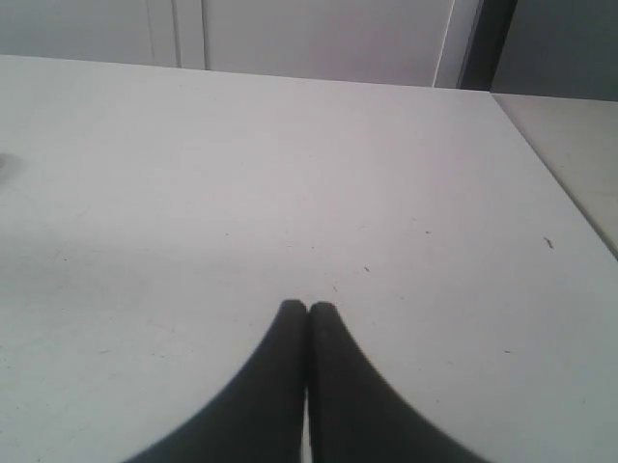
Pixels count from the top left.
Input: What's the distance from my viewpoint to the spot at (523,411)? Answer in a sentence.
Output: The depth is 287 mm.
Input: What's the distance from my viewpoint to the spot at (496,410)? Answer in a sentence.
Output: The depth is 286 mm.
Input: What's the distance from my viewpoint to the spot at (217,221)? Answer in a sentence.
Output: The depth is 414 mm.
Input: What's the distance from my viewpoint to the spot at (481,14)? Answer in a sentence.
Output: The depth is 1037 mm.
